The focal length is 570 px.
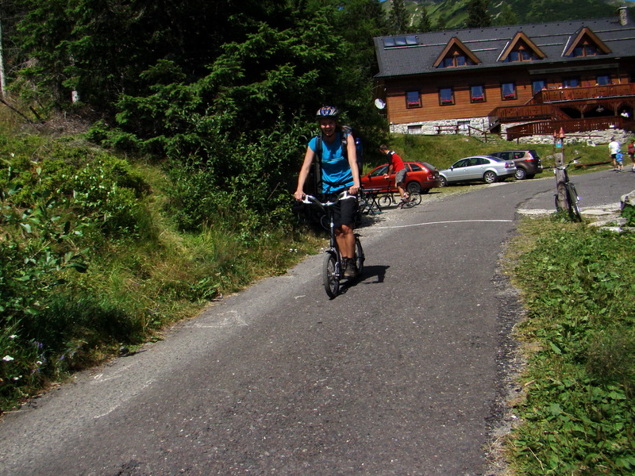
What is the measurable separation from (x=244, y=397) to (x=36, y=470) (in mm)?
1387

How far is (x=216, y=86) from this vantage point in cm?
1103

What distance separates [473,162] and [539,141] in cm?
1603

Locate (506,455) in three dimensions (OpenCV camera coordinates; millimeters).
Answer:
(1015, 1169, 3072)

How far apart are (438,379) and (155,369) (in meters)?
2.48

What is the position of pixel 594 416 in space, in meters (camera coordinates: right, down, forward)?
(1.53, 0.99, 3.18)

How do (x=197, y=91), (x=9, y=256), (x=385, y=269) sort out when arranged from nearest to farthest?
(x=9, y=256) → (x=385, y=269) → (x=197, y=91)

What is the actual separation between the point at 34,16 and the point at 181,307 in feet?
30.9

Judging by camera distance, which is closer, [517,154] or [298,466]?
[298,466]

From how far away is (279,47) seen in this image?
451 inches

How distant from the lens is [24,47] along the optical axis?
43.6 feet

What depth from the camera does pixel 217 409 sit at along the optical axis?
397 cm

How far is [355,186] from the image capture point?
259 inches

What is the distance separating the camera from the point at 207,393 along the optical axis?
14.1ft

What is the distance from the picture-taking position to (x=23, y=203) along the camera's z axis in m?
7.89

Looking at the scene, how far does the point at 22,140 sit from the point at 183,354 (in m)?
6.63

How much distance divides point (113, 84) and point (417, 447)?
11218mm

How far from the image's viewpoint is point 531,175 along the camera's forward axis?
2897 centimetres

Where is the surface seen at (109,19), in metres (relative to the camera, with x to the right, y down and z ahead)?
(-4.17, -4.39, 11.40)

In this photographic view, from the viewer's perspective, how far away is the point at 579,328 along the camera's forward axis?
179 inches

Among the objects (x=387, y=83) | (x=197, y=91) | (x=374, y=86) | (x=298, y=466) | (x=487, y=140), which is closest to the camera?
(x=298, y=466)

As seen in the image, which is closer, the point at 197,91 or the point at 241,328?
the point at 241,328

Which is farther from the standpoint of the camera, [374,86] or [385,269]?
[374,86]
